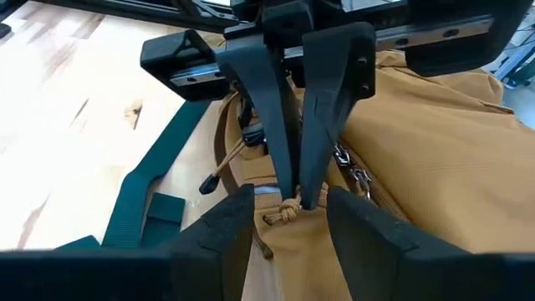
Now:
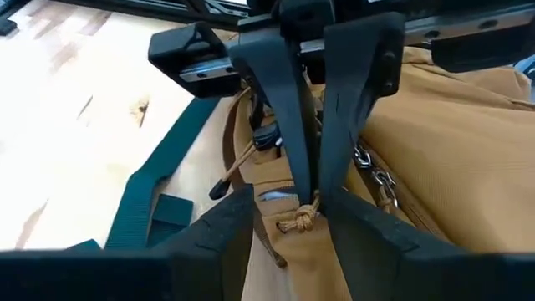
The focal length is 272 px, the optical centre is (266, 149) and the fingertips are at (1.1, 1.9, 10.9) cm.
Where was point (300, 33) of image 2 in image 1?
[282, 40]
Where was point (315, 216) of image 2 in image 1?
[298, 209]
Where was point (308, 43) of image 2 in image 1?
[291, 50]
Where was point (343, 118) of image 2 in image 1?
[322, 120]
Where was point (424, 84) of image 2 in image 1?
[405, 87]
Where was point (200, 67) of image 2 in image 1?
[189, 72]
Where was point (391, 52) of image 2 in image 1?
[364, 58]
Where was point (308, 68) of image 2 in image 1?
[293, 73]
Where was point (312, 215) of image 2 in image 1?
[295, 208]
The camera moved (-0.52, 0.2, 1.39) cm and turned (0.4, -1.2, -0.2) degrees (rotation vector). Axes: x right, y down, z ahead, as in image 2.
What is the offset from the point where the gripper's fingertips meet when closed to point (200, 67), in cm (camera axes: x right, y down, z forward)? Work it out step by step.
Match in image 1: (189, 72)
Lens distortion: small
With the camera's turn undone = (189, 72) rotated by (-0.4, 1.2, 0.2) degrees = (196, 74)
Parallax in y = 74 - 67 = 7 px, too small to triangulate
Depth ≈ 15.8 cm
Right of the camera = (x - centre x) · depth / focal length = (200 - 266) · 15.8 / 272 = -3.8 cm
Down from the camera = (y - centre y) · depth / focal length = (67 - 149) · 15.8 / 272 = -4.8 cm
From the fingertips = (right, down, depth) - fingertips = (-3.8, -4.8, 15.8) - (1.1, 1.9, 10.9) = (-4.9, -6.7, 4.9) cm
If I closed now, would that point be between the fingertips? no
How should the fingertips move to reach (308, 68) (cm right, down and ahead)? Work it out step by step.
Match in image 1: (293, 73)
Lens distortion: small
With the camera's turn undone = (293, 73) rotated by (-0.4, 1.2, 0.2) degrees = (299, 75)
Parallax in x = 299 - 308 = -9 px, too small to triangulate
Depth ≈ 13.7 cm
Right of the camera = (x - centre x) · depth / focal length = (308 - 266) · 13.7 / 272 = 2.1 cm
Down from the camera = (y - centre y) · depth / focal length = (68 - 149) · 13.7 / 272 = -4.1 cm
From the fingertips = (right, down, depth) - fingertips = (2.1, -4.1, 13.7) - (1.1, 1.9, 10.9) = (1.0, -6.0, 2.8) cm
If I closed now, would that point be between the fingertips? no
